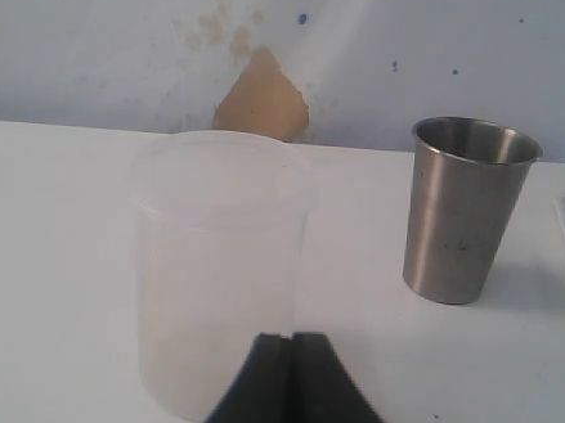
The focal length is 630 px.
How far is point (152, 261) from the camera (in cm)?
30.5
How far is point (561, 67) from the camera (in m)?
0.75
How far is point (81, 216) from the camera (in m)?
0.56
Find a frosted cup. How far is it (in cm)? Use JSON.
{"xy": [219, 269], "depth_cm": 29.2}
